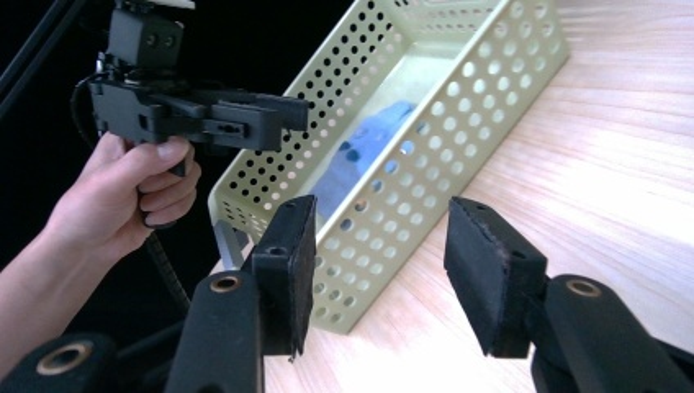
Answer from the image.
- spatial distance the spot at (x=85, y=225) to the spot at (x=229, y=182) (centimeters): 14
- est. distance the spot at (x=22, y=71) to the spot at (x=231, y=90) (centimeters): 59
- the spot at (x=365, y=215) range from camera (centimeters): 22
